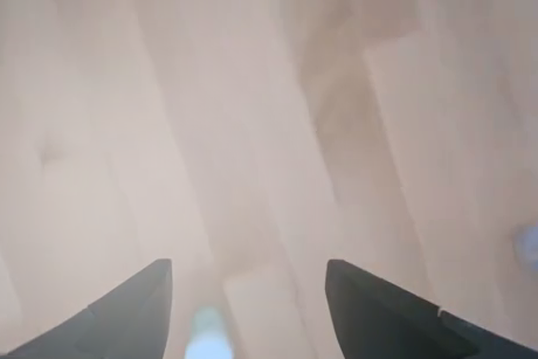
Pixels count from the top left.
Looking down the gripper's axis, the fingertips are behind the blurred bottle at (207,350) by 7.2 centimeters.
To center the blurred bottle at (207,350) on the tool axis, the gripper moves 1.5 centimeters to the left and 9.1 centimeters down.
